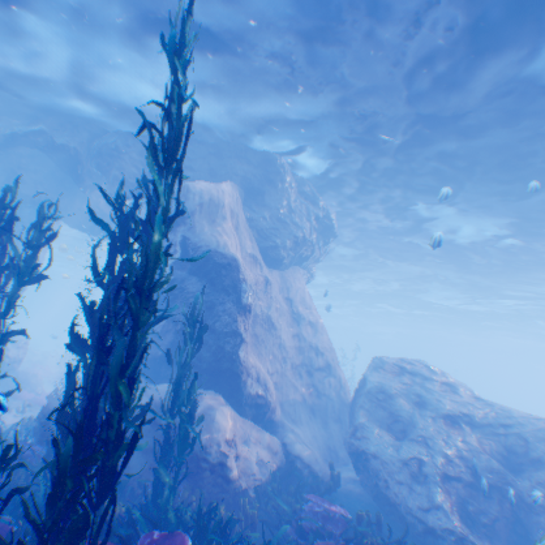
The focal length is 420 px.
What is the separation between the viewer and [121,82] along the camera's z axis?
14.1 meters

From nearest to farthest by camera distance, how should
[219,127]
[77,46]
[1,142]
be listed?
[77,46] < [219,127] < [1,142]

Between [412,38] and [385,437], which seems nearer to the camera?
[412,38]

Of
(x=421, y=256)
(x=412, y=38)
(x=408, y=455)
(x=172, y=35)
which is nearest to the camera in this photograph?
(x=172, y=35)

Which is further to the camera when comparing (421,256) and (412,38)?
(421,256)

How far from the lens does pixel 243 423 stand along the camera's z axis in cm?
1150

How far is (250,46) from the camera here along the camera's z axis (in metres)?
11.7

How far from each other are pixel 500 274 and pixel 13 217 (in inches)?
1140

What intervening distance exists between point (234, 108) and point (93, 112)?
19.7ft

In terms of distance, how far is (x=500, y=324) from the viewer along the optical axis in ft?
154

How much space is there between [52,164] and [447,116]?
1722cm

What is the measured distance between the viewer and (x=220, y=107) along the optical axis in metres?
14.7

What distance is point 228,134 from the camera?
53.9ft

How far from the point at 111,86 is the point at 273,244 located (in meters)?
7.97

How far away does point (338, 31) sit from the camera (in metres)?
10.8

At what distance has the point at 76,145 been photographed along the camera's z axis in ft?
54.6

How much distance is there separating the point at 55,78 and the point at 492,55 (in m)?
13.5

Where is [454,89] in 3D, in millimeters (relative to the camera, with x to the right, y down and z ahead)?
(4970, -5034, 12213)

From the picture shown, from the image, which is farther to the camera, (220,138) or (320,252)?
(320,252)

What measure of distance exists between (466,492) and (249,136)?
44.4 ft

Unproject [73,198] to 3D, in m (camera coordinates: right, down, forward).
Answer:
(-10.16, -3.72, 20.72)

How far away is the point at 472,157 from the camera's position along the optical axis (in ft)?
50.6

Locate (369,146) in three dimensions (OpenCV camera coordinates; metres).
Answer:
(3.47, -4.55, 15.76)
